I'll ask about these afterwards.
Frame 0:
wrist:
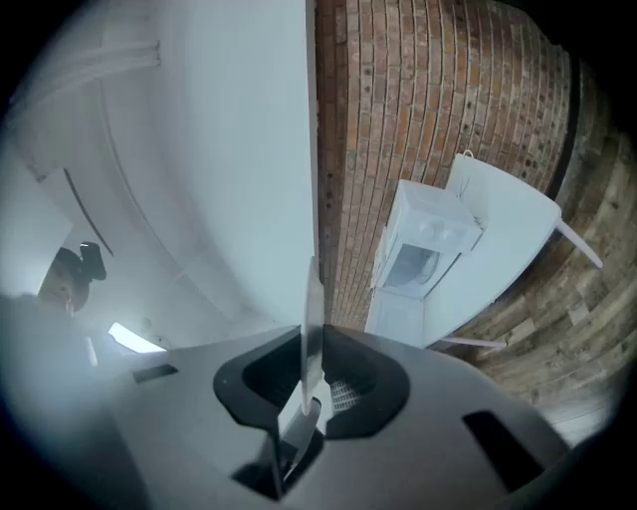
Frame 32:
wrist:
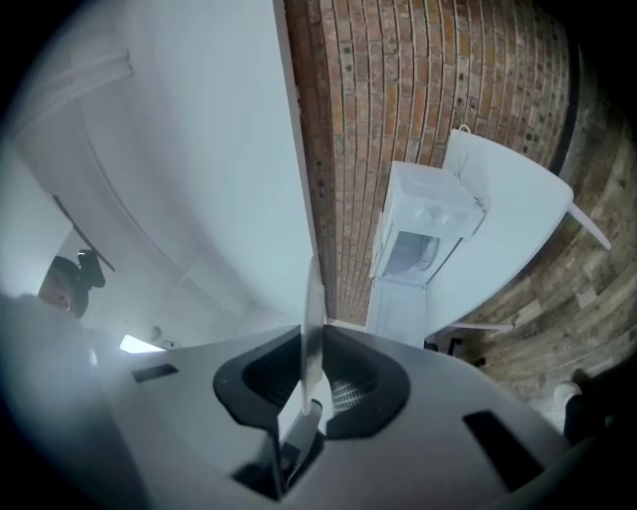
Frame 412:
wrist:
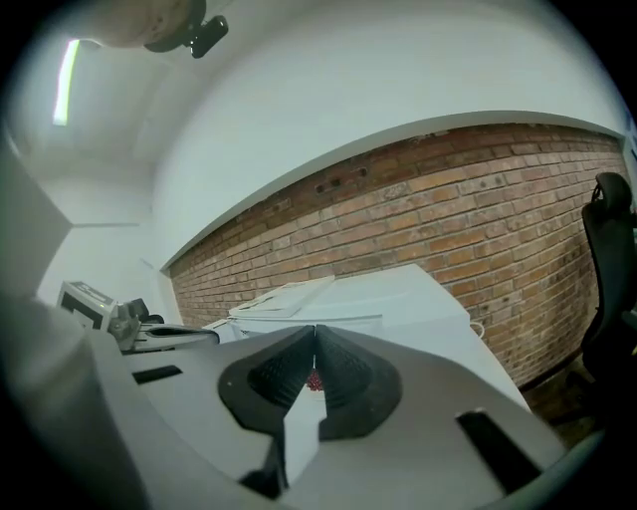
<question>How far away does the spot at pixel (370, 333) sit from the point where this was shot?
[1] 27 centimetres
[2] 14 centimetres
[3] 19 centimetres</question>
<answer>3</answer>
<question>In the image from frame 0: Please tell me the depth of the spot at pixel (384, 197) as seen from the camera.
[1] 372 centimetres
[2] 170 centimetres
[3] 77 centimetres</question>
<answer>3</answer>
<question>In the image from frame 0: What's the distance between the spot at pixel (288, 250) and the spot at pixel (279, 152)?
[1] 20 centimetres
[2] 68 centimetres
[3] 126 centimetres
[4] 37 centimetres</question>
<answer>2</answer>
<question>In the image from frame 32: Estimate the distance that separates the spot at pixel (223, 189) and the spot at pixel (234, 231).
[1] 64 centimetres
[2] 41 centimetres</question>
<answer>2</answer>
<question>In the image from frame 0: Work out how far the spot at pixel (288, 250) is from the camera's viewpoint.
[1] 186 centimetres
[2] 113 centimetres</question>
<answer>2</answer>
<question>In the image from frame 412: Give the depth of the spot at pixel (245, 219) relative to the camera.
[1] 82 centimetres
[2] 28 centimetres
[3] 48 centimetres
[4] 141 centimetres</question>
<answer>1</answer>
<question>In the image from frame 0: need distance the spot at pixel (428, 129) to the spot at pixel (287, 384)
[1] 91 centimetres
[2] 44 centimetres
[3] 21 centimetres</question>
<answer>1</answer>
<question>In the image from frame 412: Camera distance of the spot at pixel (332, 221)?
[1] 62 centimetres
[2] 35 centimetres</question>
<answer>1</answer>
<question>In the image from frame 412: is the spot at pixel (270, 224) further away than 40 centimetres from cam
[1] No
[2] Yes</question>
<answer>2</answer>
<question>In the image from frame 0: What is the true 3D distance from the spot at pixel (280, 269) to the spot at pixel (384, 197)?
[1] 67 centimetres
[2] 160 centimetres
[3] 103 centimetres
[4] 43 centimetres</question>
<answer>3</answer>
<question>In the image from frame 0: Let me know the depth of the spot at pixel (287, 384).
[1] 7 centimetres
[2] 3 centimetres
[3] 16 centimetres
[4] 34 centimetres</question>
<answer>1</answer>
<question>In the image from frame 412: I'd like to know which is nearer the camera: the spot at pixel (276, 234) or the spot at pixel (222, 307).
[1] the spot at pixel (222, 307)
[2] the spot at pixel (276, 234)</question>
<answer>2</answer>
